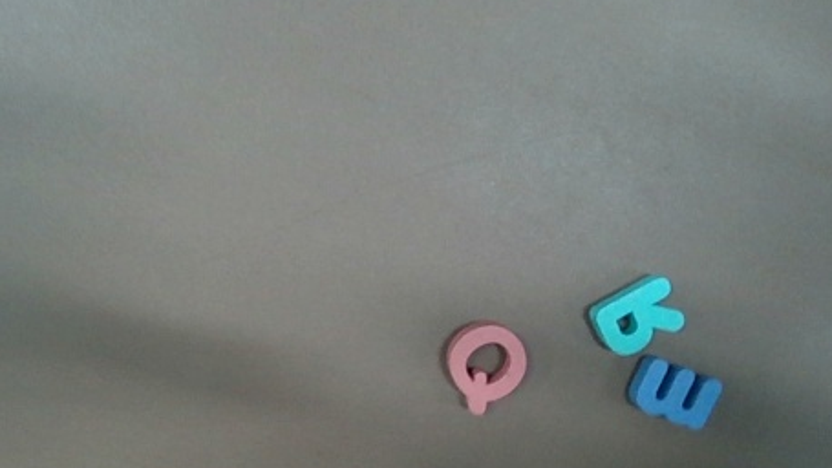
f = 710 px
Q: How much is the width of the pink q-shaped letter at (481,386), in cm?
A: ~3.2 cm
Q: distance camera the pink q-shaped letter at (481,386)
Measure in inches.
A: ~11.7 in
